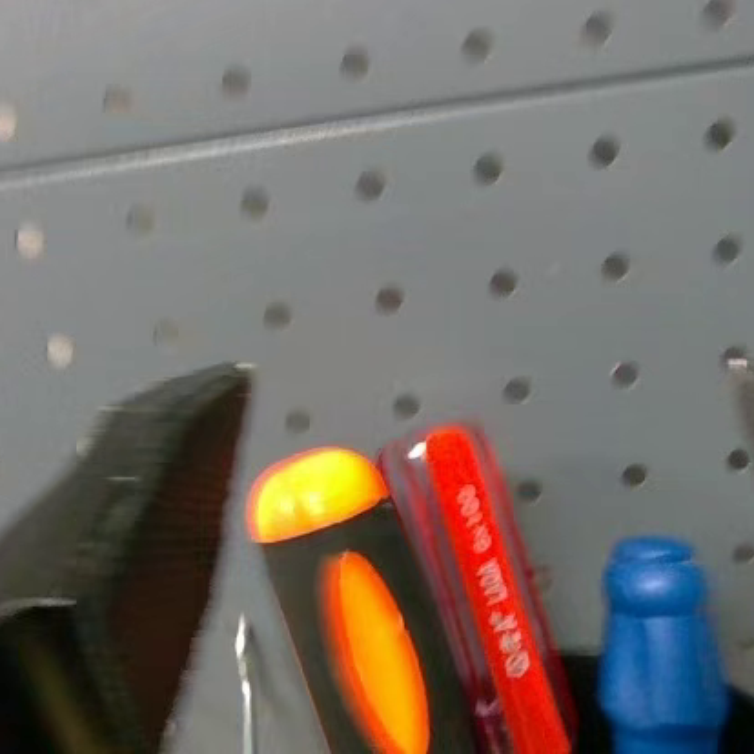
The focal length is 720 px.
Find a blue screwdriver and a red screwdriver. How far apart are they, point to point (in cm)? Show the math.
Blue screwdriver: at (652, 636), depth ≈ 11.8 cm
Red screwdriver: at (481, 580), depth ≈ 13.2 cm
Offset across the image ≈ 2.8 cm
Depth offset = 13.2 − 11.8 = 1.4 cm
Distance = √(offset across the image² + depth offset²) = √(2.8² + 1.4²) = 3.1 cm
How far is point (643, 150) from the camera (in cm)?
15.7
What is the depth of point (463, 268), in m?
0.162
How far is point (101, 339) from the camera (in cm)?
16.4
